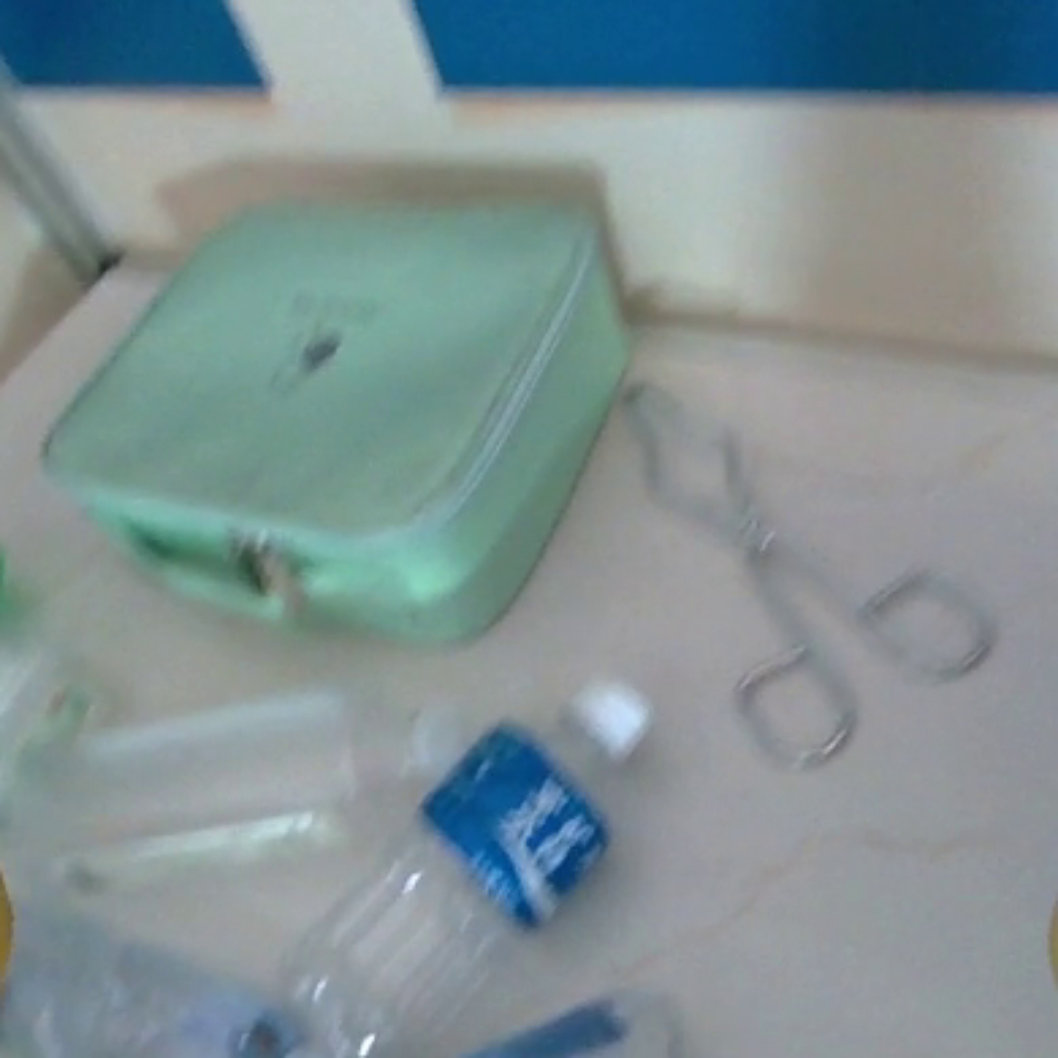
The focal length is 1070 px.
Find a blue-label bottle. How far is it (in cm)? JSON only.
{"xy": [497, 850], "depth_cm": 36.8}
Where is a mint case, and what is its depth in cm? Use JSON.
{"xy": [362, 402], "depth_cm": 49.6}
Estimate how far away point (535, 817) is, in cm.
37.2
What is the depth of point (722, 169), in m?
0.531
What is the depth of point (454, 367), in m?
0.490
